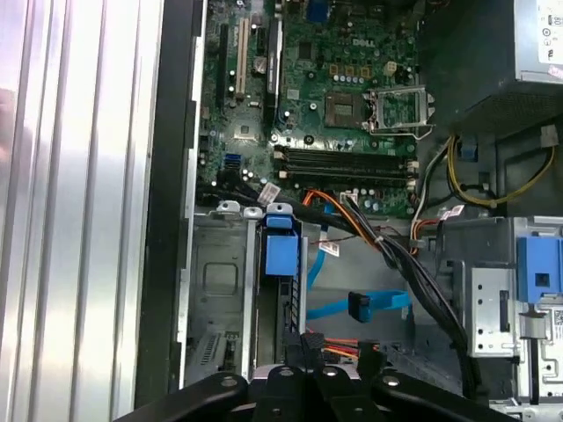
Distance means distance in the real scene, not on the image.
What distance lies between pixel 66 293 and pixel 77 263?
3.3 cm

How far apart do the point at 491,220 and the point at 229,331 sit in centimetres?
27.0

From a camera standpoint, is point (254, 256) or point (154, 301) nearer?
point (154, 301)

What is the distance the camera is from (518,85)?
0.889 feet

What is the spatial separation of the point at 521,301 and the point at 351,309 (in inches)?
5.32

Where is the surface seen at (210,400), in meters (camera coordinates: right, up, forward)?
(-0.020, -0.054, 0.101)

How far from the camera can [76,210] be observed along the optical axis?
375 mm

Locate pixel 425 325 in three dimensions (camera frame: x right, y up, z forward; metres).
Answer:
(0.154, -0.117, 0.367)

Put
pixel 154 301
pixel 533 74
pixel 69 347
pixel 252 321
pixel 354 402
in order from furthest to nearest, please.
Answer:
pixel 69 347
pixel 533 74
pixel 252 321
pixel 154 301
pixel 354 402

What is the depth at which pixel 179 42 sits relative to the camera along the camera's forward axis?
0.222 m

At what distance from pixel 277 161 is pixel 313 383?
28.3 cm

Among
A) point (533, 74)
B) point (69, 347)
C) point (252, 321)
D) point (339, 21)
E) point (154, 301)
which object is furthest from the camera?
point (339, 21)

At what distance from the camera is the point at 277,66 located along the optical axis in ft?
1.049

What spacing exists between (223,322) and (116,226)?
0.156 meters

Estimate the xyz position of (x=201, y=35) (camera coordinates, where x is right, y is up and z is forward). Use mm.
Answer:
(-51, 119, 230)

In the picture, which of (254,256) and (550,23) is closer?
(254,256)

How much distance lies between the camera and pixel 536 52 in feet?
0.871

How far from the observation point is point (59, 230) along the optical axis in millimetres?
371

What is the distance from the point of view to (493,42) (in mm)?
288

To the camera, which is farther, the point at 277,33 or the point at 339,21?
the point at 339,21

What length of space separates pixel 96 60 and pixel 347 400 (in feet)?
1.432

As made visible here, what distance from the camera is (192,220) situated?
22.0cm

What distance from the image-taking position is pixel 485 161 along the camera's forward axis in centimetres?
41.7
